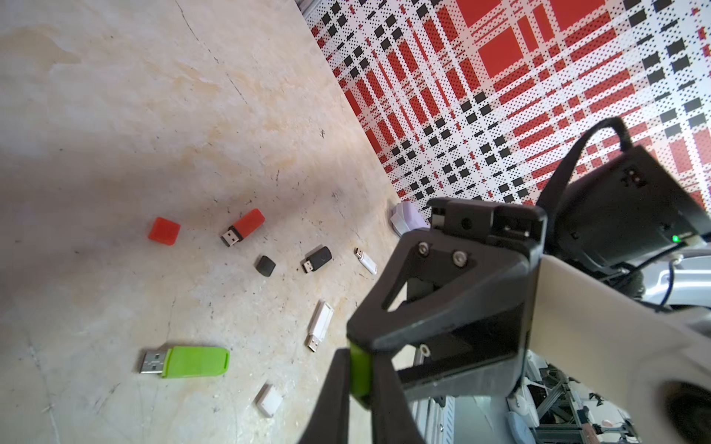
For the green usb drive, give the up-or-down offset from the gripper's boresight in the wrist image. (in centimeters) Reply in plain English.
Shift 7.9 centimeters down to line up.
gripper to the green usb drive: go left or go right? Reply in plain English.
The answer is left.
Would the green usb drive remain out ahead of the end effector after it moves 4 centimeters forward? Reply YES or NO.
YES
